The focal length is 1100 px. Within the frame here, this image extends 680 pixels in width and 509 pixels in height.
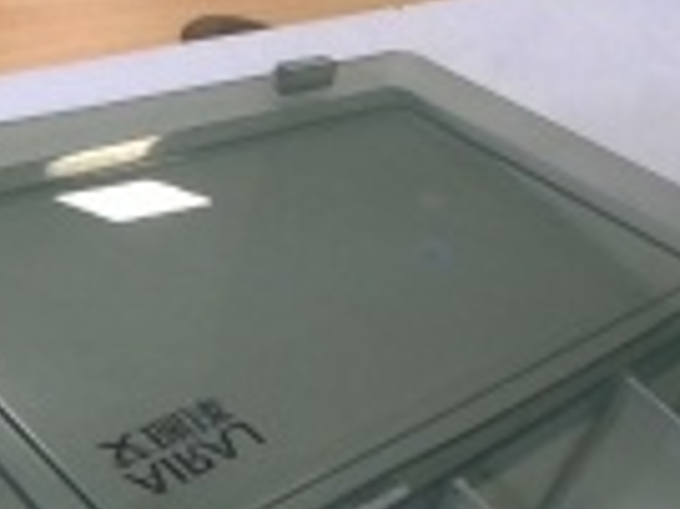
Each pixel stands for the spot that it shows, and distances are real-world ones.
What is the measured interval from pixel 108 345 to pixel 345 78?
5.60 inches

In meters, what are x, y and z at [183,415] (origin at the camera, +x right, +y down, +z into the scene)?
(-0.029, 0.030, 0.200)

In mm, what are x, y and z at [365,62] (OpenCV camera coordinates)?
(7, -58, 338)

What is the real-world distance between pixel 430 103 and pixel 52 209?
5.19 inches

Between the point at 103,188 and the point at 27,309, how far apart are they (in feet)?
0.158

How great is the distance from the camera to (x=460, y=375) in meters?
0.244

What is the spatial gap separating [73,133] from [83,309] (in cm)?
6.3

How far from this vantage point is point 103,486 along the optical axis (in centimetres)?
17.4

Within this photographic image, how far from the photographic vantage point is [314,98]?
321 mm

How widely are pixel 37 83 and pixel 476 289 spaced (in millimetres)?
129

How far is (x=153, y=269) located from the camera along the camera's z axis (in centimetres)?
24.2

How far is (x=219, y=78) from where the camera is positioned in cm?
32.7

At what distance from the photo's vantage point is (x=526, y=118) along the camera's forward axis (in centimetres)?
31.8

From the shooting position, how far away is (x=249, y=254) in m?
0.257

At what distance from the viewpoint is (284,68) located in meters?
0.316

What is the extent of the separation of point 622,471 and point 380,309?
0.076m

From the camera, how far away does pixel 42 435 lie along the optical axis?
18.8 cm

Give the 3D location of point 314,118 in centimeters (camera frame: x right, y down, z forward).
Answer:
(-0.8, -3.8, 31.3)
